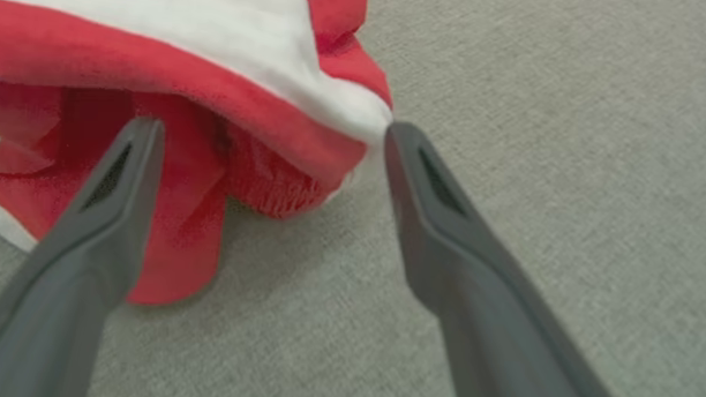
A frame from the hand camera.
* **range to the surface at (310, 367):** 6.7 in
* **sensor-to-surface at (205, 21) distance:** 4.1 in
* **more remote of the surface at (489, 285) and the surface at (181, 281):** the surface at (181, 281)
